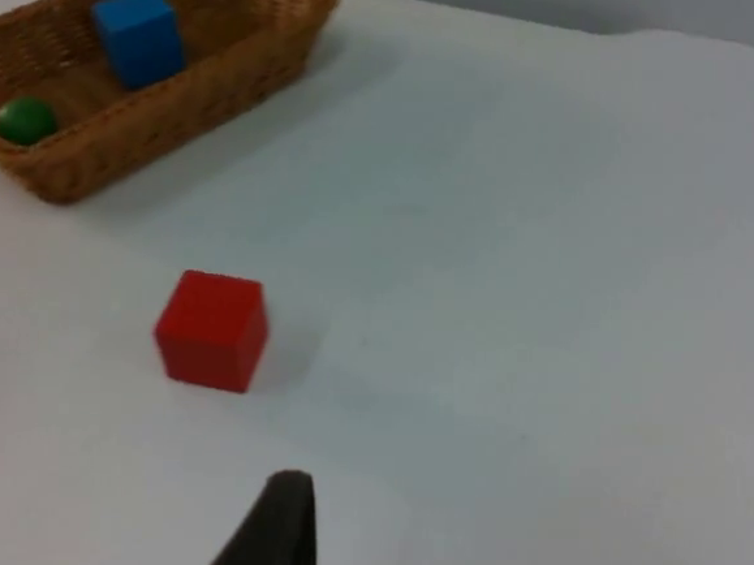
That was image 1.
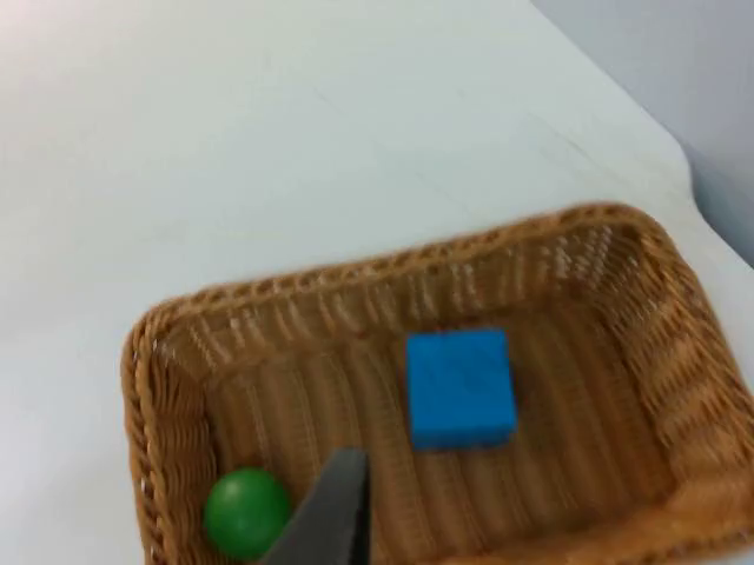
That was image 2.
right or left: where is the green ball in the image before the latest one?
Left.
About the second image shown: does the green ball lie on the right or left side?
Left.
